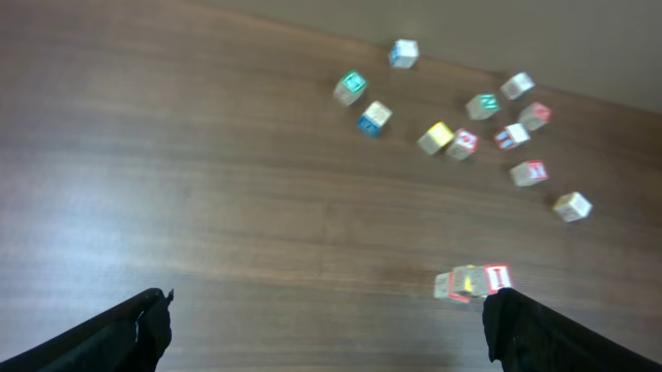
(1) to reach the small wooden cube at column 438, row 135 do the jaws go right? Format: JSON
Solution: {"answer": true}
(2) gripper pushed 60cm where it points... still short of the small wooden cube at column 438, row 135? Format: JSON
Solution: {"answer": false}
